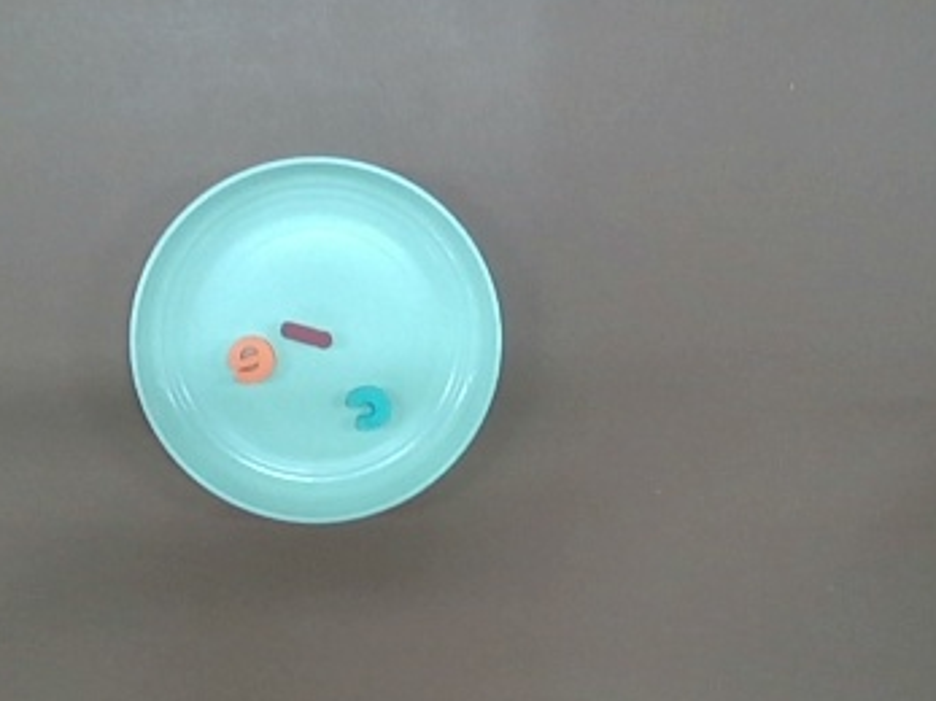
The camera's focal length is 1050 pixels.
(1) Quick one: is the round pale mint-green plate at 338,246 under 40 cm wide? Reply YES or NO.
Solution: YES
